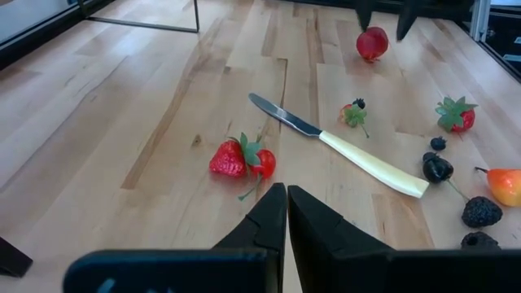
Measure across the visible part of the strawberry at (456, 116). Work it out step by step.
Actual size ≈ 3.6 cm
Opposite edges: (456, 101), (456, 132)
Apparent size = 132 − 101 = 31 px
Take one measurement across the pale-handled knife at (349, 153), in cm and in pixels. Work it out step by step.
Actual size ≈ 18.5 cm
Opposite edges: (261, 108), (424, 192)
Apparent size = √((424 − 261)² + (192 − 108)²) = 183 px
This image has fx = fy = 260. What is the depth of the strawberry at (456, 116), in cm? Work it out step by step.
Distance from the camera = focal length × actual size / apparent size = 260 × 3.6 / 31 = 30.2 cm
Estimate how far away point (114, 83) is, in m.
0.329
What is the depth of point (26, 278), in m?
0.170
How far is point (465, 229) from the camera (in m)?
0.219
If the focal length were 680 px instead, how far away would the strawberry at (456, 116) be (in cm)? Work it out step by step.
Distance from the camera = focal length × actual size / apparent size = 680 × 3.6 / 31 = 79.0 cm
